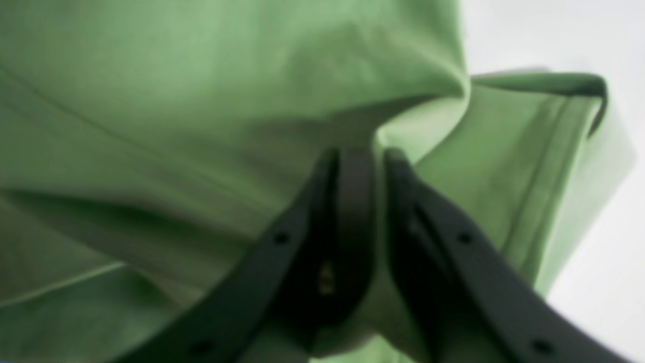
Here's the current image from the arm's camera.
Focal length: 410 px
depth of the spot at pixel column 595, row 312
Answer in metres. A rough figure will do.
0.17 metres
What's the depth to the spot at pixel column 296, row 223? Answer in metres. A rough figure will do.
0.09 metres
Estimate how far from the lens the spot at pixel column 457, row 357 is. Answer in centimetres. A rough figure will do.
7 centimetres
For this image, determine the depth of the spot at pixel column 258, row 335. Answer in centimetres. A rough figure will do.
6 centimetres
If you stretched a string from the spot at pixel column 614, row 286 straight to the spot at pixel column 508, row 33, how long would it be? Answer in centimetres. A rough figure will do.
12 centimetres
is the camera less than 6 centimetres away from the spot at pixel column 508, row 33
nope
